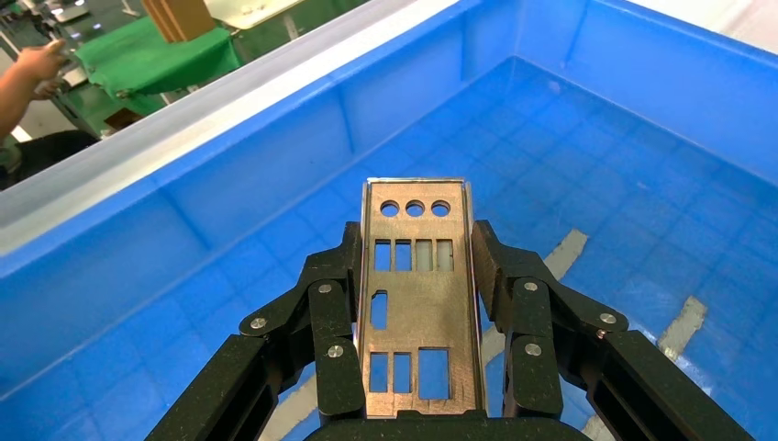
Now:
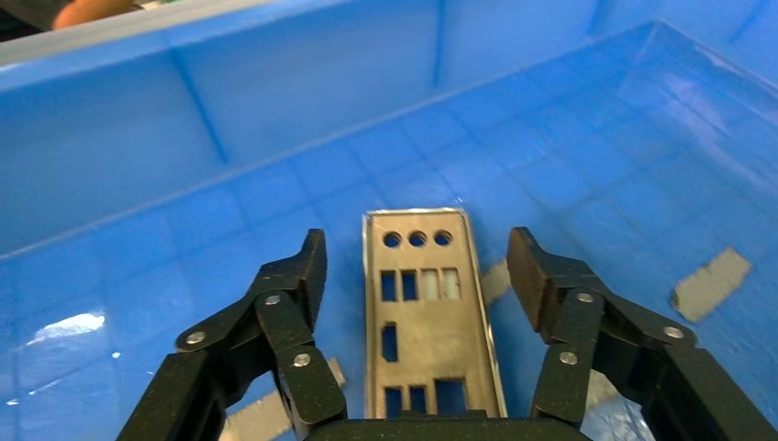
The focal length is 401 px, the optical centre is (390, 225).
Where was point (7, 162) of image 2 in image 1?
[60, 291]
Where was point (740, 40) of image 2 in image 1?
[569, 65]
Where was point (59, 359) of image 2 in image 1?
[127, 419]
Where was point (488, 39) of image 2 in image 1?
[384, 109]
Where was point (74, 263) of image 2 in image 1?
[115, 349]
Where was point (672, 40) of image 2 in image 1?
[526, 70]
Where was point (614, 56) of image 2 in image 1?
[484, 92]
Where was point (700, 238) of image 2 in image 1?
[555, 225]
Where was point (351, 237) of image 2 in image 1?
hidden
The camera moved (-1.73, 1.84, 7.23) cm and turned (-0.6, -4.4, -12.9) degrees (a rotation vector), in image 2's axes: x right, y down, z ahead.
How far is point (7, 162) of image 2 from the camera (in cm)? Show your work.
Match in image 1: (60, 291)
Lens distortion: small
Corrected for the turn = (60, 291) rotated by (0.6, 4.4, 12.9) degrees = (103, 215)
Parallax in x = 103 - 7 = 96 px
Pixels from centre = 103 - 390 = -287 px
Depth = (focal length * move right - pixels from centre * move ahead) / parallax = (401 * (-1.73) - (-287) * 7.23) / 96 = (-693.73 - (-2075.01)) / 96 = 1381.28 / 96 = 14.4 cm
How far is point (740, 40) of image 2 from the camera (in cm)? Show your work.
Match in image 1: (569, 65)
Lens distortion: small
Corrected for the turn = (569, 65) rotated by (0.6, 4.4, 12.9) degrees = (642, 103)
Parallax in x = 642 - 740 = -98 px
Pixels from centre = 642 - 390 = 252 px
Depth = (focal length * move right - pixels from centre * move ahead) / parallax = (401 * (-1.73) - 252 * 7.23) / (-98) = (-693.73 - 1821.96) / (-98) = -2515.69 / (-98) = 25.7 cm
